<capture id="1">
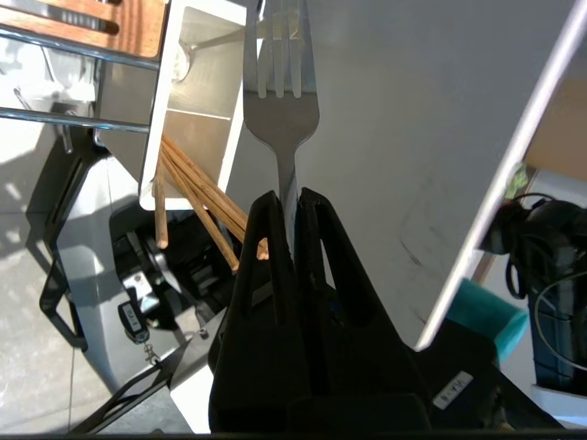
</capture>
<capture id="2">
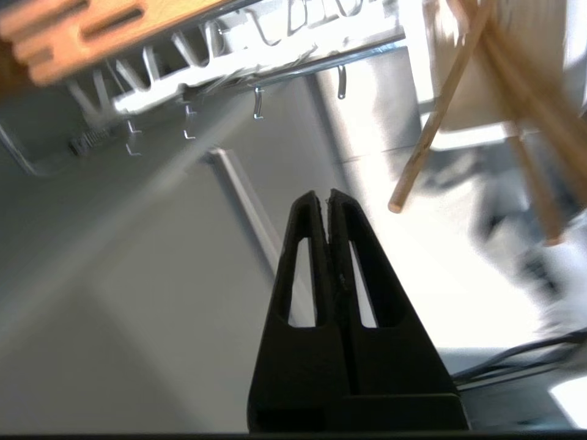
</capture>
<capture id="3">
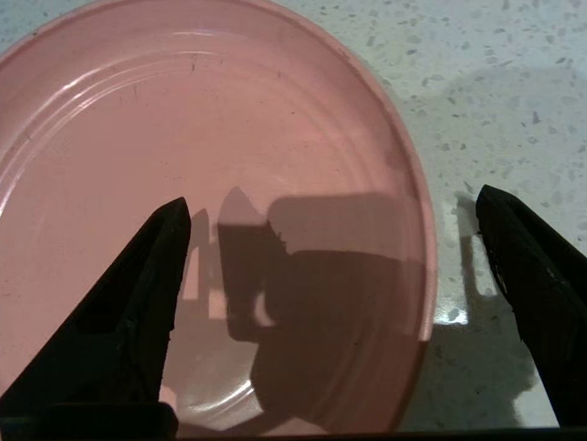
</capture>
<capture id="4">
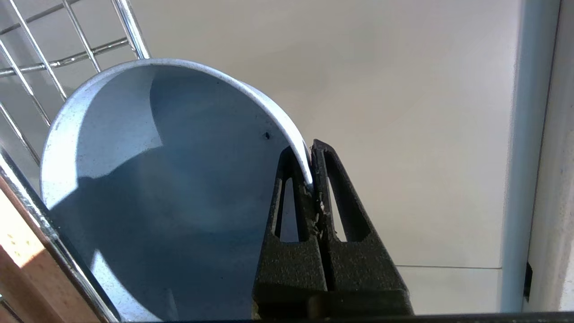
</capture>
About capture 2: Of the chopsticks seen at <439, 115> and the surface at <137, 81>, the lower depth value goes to the chopsticks seen at <439, 115>.
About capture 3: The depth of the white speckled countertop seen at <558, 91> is 0.144 m.
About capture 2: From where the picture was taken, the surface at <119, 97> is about 0.391 m away.
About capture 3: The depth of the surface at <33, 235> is 0.181 m.
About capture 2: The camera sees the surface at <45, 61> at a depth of 0.303 m.
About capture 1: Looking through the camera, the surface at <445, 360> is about 0.327 m away.
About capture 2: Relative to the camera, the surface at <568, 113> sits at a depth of 0.191 m.
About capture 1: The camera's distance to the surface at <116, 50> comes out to 0.248 m.
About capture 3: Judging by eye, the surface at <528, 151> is 0.143 m from the camera.
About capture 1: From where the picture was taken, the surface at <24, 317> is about 0.890 m away.
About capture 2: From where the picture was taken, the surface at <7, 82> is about 0.327 m away.
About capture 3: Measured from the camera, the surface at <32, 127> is 0.184 m away.
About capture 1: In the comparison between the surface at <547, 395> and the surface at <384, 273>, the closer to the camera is the surface at <384, 273>.
